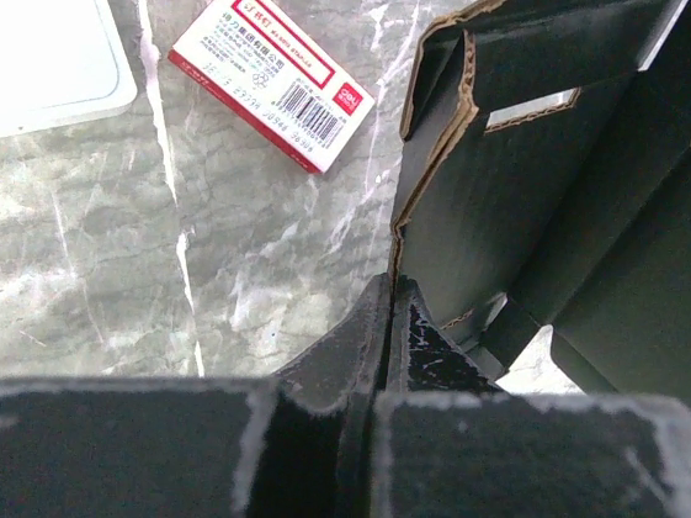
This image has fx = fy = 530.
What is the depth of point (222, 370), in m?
0.204
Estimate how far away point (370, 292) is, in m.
0.128
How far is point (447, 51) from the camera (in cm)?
10.3
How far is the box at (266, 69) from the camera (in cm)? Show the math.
Actual size ≈ 6.7 cm
Edge pixels: (202, 13), (347, 140)
Size in the image = sqrt((347 - 202)^2 + (140 - 13)^2) = 193 px
Distance = focal length * actual size / size in the image = 530 * 6.7 / 193 = 18.4 cm
